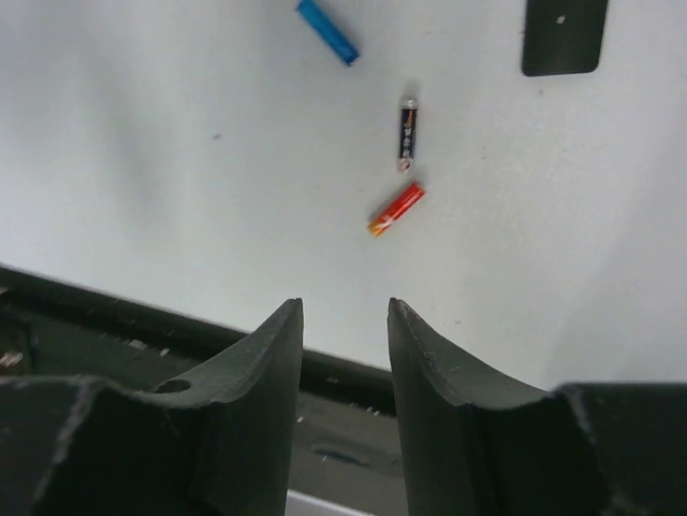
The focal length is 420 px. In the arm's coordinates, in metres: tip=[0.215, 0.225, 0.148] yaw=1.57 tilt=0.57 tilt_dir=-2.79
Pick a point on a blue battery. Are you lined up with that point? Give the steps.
Blue battery: at (318, 20)
Going straight down, the gripper lands at: (390, 219)
Error right in the image ≈ -0.042 m
Error up in the image ≈ 0.111 m
Image right, in the arm's axes = (cos(yaw), sin(yaw)) = (cos(1.57), sin(1.57)) = (0.001, 1.000)
Image up, in the arm's axes = (-sin(yaw), cos(yaw)) = (-1.000, 0.001)
Move = error right × image right + error up × image up = -0.042 × (0.001, 1.000) + 0.111 × (-1.000, 0.001) = (-0.111, -0.042) m
New position = tip + move = (0.215, 0.225) + (-0.111, -0.042) = (0.104, 0.183) m
Length of the move = √((-0.111)² + (-0.042)²) = 0.119 m
Lined up (within 0.02 m)? 0.119 ≥ 0.02, so no
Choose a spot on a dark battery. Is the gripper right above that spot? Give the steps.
Dark battery: at (409, 106)
Going straight down, the gripper lands at: (390, 219)
Error right in the image ≈ 0.008 m
Error up in the image ≈ 0.066 m
Image right, in the arm's axes = (cos(yaw), sin(yaw)) = (cos(1.57), sin(1.57)) = (0.001, 1.000)
Image up, in the arm's axes = (-sin(yaw), cos(yaw)) = (-1.000, 0.001)
Move = error right × image right + error up × image up = 0.008 × (0.001, 1.000) + 0.066 × (-1.000, 0.001) = (-0.066, 0.008) m
New position = tip + move = (0.215, 0.225) + (-0.066, 0.008) = (0.149, 0.233) m
Length of the move = √((-0.066)² + 0.008²) = 0.066 m
Lined up (within 0.02 m)? 0.066 ≥ 0.02, so no
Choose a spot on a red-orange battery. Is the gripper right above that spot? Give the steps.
Red-orange battery: at (413, 192)
Going straight down, the gripper lands at: (390, 219)
Error right in the image ≈ 0.013 m
Error up in the image ≈ 0.017 m
Image right, in the arm's axes = (cos(yaw), sin(yaw)) = (cos(1.57), sin(1.57)) = (0.001, 1.000)
Image up, in the arm's axes = (-sin(yaw), cos(yaw)) = (-1.000, 0.001)
Move = error right × image right + error up × image up = 0.013 × (0.001, 1.000) + 0.017 × (-1.000, 0.001) = (-0.017, 0.013) m
New position = tip + move = (0.215, 0.225) + (-0.017, 0.013) = (0.198, 0.238) m
Length of the move = √((-0.017)² + 0.013²) = 0.021 m
Lined up (within 0.02 m)? 0.021 ≥ 0.02, so no
